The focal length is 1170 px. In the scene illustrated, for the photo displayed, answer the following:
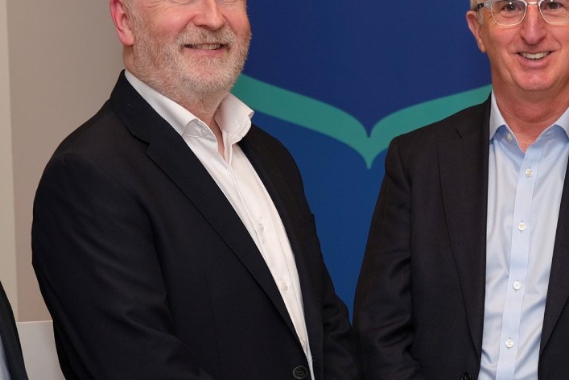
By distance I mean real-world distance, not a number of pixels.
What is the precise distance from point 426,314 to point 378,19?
1.54m

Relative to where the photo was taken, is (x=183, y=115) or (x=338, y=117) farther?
(x=338, y=117)

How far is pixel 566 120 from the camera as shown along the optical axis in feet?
7.48

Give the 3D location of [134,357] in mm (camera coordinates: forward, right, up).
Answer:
(1947, -248, -277)

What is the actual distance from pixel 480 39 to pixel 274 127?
4.57 ft

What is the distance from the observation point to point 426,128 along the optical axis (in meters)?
2.46

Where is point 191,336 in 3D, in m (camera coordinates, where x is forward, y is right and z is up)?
(2.05, -0.16, -0.26)

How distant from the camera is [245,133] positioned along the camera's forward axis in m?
2.30

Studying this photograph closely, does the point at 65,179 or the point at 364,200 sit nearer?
the point at 65,179

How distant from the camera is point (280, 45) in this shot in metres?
3.69

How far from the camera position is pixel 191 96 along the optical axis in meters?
2.21

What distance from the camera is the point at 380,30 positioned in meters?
3.59

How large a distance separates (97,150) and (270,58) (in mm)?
1700

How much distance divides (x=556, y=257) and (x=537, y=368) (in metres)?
0.21

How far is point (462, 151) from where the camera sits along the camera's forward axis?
7.66 ft

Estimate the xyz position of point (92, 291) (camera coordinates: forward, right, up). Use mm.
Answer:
(1982, -322, -172)

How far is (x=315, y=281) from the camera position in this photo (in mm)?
2267

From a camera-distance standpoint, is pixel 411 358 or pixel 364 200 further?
pixel 364 200

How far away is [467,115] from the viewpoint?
7.91ft

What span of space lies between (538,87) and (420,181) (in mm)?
303

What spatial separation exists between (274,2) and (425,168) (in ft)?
4.83
